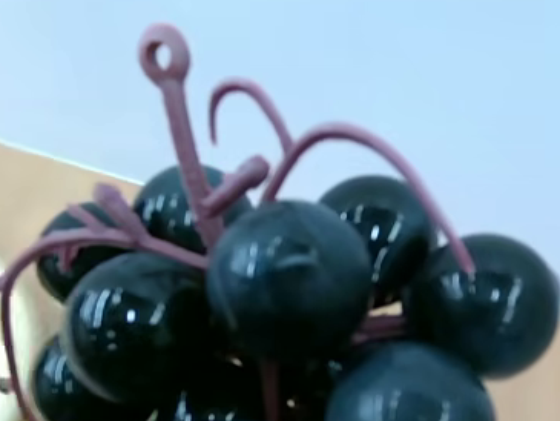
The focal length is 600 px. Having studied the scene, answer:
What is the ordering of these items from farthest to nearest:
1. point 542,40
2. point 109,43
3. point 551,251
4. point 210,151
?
point 210,151
point 109,43
point 551,251
point 542,40

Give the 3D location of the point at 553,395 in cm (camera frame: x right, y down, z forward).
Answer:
(17.9, 12.1, 36.1)

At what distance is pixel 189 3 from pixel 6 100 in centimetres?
20.7

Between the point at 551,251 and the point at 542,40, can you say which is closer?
the point at 542,40

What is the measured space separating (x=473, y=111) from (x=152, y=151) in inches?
9.26

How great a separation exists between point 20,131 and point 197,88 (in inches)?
7.40

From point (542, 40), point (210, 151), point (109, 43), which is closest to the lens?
point (542, 40)

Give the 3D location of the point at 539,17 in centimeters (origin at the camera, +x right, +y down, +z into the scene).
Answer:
(11.3, -8.4, 25.7)

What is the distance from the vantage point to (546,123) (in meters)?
0.288

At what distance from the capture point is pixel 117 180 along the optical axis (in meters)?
0.480

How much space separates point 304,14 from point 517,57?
10.7 centimetres

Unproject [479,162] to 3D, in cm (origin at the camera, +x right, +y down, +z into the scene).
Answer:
(11.0, -2.7, 32.3)

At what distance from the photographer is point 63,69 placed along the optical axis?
42.3 centimetres

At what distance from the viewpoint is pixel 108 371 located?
0.085 metres

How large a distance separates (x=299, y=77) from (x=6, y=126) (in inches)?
10.78

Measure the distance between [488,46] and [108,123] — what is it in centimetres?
27.3

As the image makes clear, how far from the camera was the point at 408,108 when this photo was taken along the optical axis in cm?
32.0

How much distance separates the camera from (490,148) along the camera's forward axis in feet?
1.028

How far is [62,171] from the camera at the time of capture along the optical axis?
48.5 centimetres

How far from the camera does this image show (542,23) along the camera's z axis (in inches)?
10.15

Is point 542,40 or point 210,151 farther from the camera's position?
point 210,151

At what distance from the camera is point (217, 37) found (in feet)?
1.135
